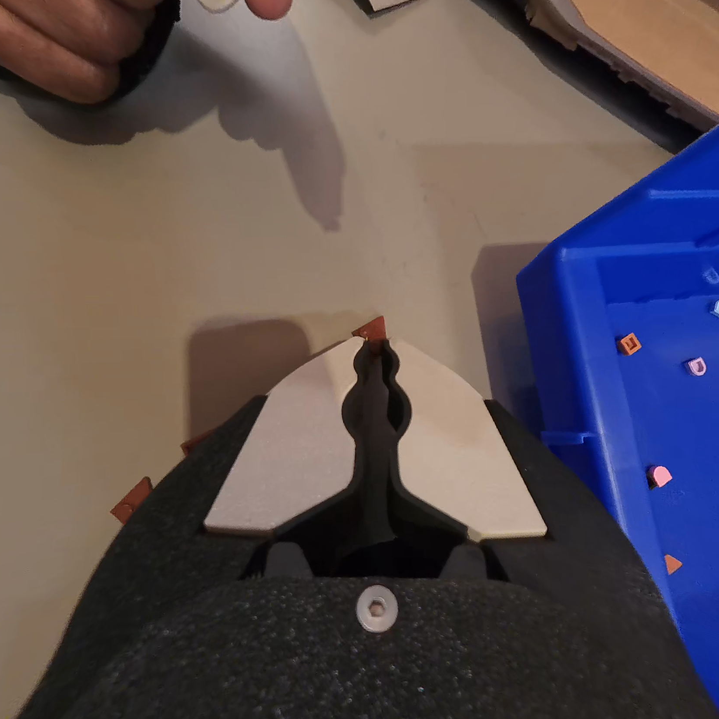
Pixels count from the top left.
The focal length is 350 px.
Please tell me the depth of point x=257, y=252 as seen from the camera. Give it in centimeters.
About 16 centimeters.
Which is farther out, point x=350, y=397 or point x=359, y=8?
Point x=359, y=8.
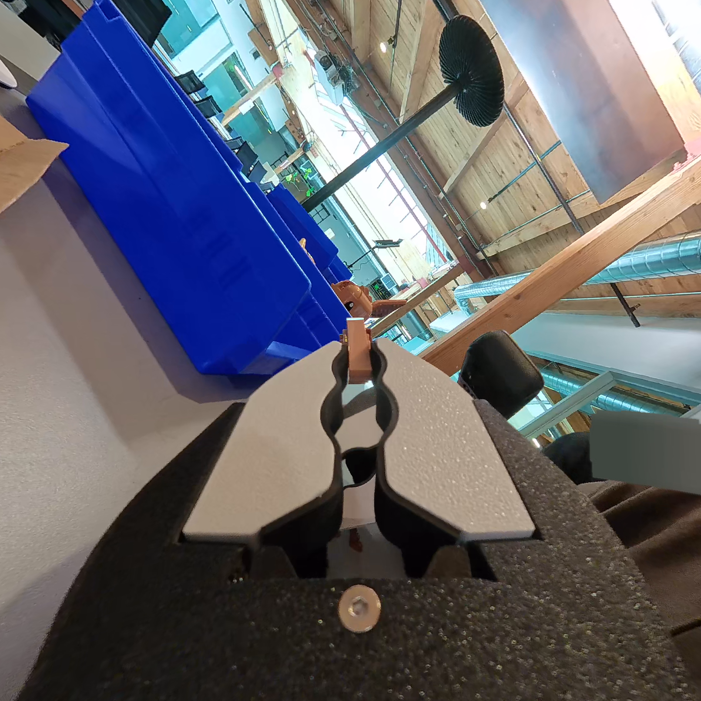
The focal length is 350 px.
Please tell me the depth of point x=15, y=463 as seen from the camera. Give it in centimeters.
About 11 centimeters.
Which is farther out, point x=467, y=624 or point x=147, y=267?
Point x=147, y=267.
